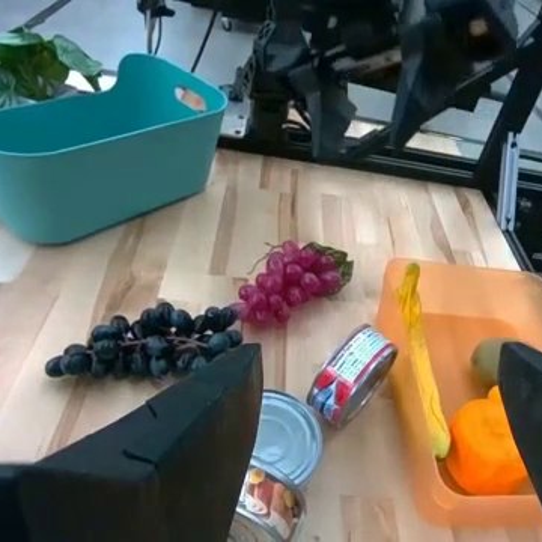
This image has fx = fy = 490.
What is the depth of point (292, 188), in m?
0.695
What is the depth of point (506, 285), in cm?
53.8
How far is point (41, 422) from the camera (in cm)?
37.0
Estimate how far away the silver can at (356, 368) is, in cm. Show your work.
Real span ≈ 7.9 cm
Edge pixels: (321, 414), (382, 336)
Apparent span = √((382 - 321)² + (414 - 336)²) = 99 px
Depth = focal length × real span / apparent span = 490 × 7.9 / 99 = 39.1 cm
